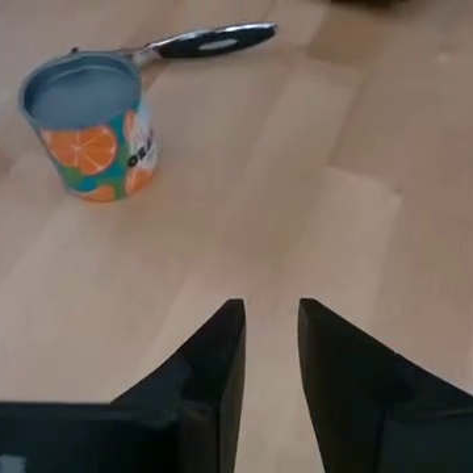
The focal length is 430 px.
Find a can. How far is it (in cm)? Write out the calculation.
Position in the image: (82, 100)
Opposite edges: (68, 56), (115, 199)
Size in the image = √((115 - 68)² + (199 - 56)²) = 151 px
Real size ≈ 8.4 cm
Depth = focal length × real size / size in the image = 430 × 8.4 / 151 = 23.9 cm
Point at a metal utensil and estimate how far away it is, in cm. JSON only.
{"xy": [204, 44], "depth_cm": 31.5}
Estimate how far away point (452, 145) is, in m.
0.268
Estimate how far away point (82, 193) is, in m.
0.249
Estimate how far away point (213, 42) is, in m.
0.315
